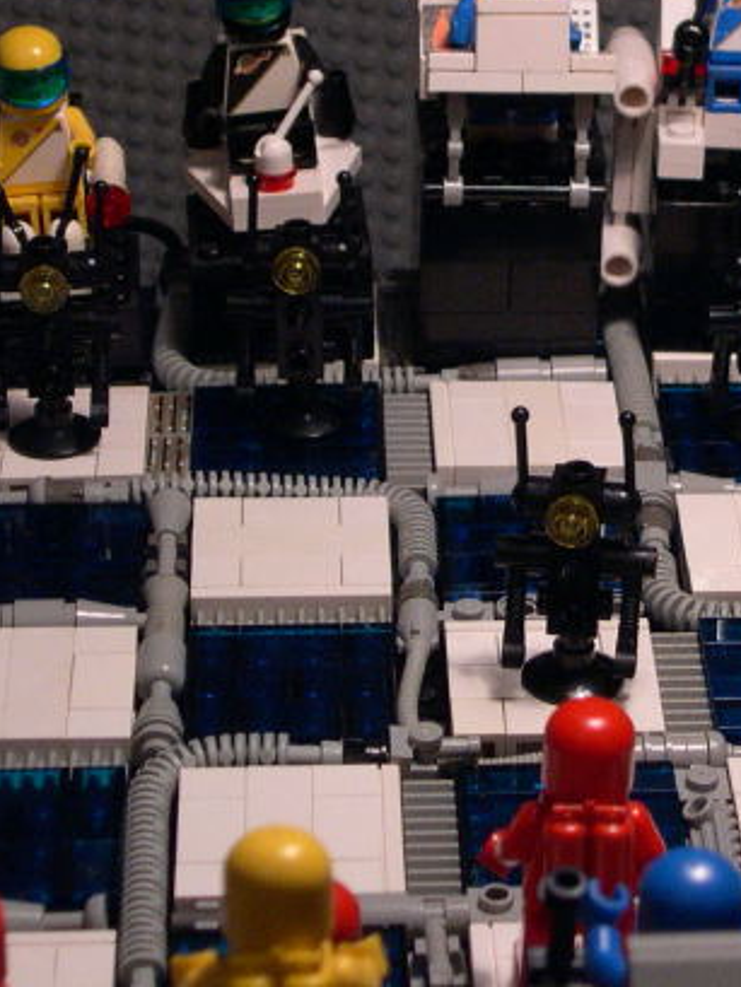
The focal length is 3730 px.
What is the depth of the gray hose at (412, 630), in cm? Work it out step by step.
Opposite edges: (411, 487), (421, 736)
Real size: about 3.9 cm
Apparent size = sqrt((421 - 411)^2 + (736 - 487)^2) = 249 px
Depth = focal length * real size / apparent size = 3730 * 3.9 / 249 = 58.4 cm
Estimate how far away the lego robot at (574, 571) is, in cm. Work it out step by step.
Opposite edges: (622, 414), (597, 696)
Real size: about 4.3 cm
Apparent size = sqrt((622 - 597)^2 + (696 - 414)^2) = 283 px
Depth = focal length * real size / apparent size = 3730 * 4.3 / 283 = 56.7 cm
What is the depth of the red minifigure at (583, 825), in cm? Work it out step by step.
Opposite edges: (549, 715), (637, 887)
Real size: about 2.6 cm
Apparent size = sqrt((637 - 549)^2 + (887 - 715)^2) = 193 px
Depth = focal length * real size / apparent size = 3730 * 2.6 / 193 = 50.2 cm
